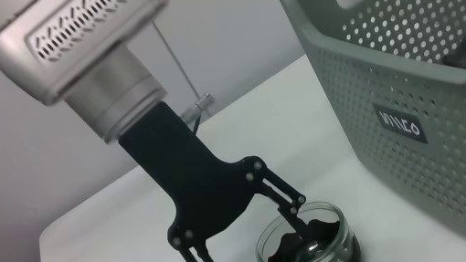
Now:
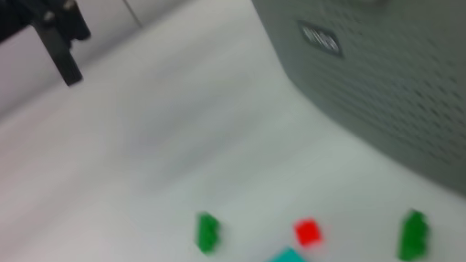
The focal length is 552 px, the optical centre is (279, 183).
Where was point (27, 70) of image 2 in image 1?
[102, 160]
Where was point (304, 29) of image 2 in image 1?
[381, 114]
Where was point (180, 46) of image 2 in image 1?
[247, 131]
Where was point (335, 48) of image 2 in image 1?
[417, 133]
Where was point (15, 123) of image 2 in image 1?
[90, 212]
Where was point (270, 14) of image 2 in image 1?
[342, 99]
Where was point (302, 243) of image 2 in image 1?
out of view
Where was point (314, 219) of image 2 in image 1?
out of view
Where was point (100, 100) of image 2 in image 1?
hidden
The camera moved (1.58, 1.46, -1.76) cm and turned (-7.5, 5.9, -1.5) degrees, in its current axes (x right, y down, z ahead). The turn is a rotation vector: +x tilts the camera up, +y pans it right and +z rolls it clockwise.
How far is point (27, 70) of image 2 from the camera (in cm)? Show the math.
Match in image 1: (102, 160)
Lens distortion: small
Corrected for the turn = (102, 160) rotated by (7.5, -5.9, 1.5) degrees = (35, 79)
Shift in y = 79 − 70 = 9 px, too small to triangulate
Depth ≈ 77.9 cm
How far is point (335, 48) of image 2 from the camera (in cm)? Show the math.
Match in image 1: (417, 133)
Lens distortion: small
Corrected for the turn = (417, 133) rotated by (7.5, -5.9, 1.5) degrees = (362, 64)
Shift in x = 362 − 335 = 27 px
Pixels from centre = 362 − 279 = 83 px
Depth = (focal length × move right − pixels from centre × move ahead) ÷ shift = (552 × 1.58 − 83 × (-1.76)) ÷ 27 = (872.16 − (-146.08)) ÷ 27 = 1018.24 ÷ 27 = 37.7 cm
